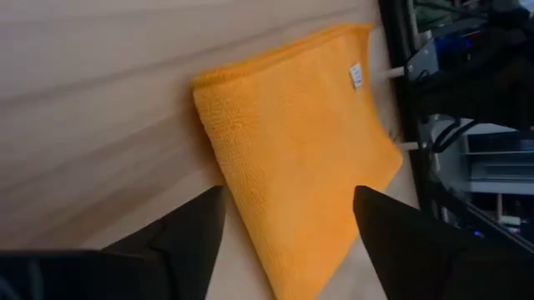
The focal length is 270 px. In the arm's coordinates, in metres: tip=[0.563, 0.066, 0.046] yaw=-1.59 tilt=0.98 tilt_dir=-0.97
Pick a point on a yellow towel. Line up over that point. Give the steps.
Yellow towel: pixel (303, 147)
Where the gripper would land: (234, 199)
Gap right in the picture ≈ 0.060 m
Gap up in the picture ≈ 0.034 m
Picture right, in the arm's axes = (cos(yaw), sin(yaw)) = (cos(-1.59), sin(-1.59)) = (-0.019, -1.000)
Picture up, in the arm's axes = (-sin(yaw), cos(yaw)) = (1.000, -0.019)
Move = gap right × picture right + gap up × picture up = 0.060 × (-0.019, -1.000) + 0.034 × (1.000, -0.019) = (0.033, -0.061) m
Target = tip + move = (0.563, 0.066) + (0.033, -0.061) = (0.596, 0.005) m
Length of the move = √(0.033² + (-0.061)²) = 0.069 m
Lined up before moving (within 0.02 m)? 0.069 ≥ 0.02, so no
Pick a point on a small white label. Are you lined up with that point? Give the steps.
Small white label: pixel (356, 67)
Where the gripper would land: (234, 199)
Gap right in the picture ≈ 0.141 m
Gap up in the picture ≈ 0.119 m
Picture right, in the arm's axes = (cos(yaw), sin(yaw)) = (cos(-1.59), sin(-1.59)) = (-0.019, -1.000)
Picture up, in the arm's axes = (-sin(yaw), cos(yaw)) = (1.000, -0.019)
Move = gap right × picture right + gap up × picture up = 0.141 × (-0.019, -1.000) + 0.119 × (1.000, -0.019) = (0.116, -0.143) m
Target = tip + move = (0.563, 0.066) + (0.116, -0.143) = (0.679, -0.077) m
Length of the move = √(0.116² + (-0.143)²) = 0.184 m
Lined up (within 0.02 m)? 0.184 ≥ 0.02, so no
